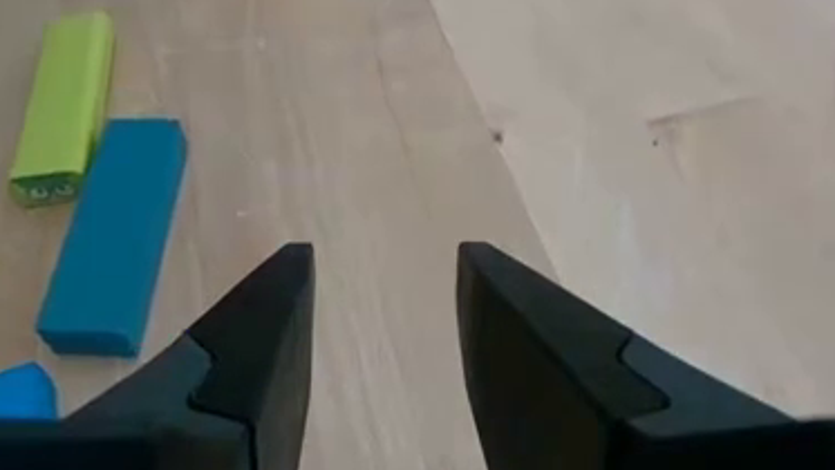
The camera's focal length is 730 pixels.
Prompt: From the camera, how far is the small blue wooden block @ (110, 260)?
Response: About 19.6 cm.

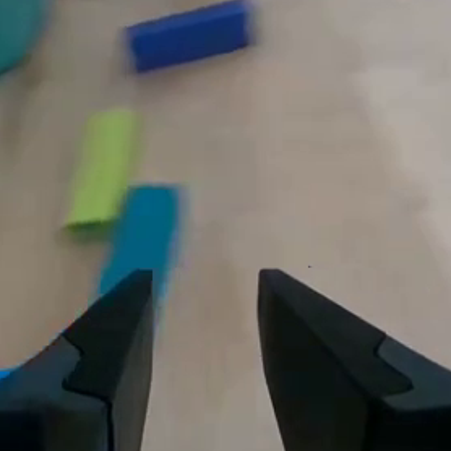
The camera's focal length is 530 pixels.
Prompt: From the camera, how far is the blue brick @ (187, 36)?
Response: About 30.5 cm.

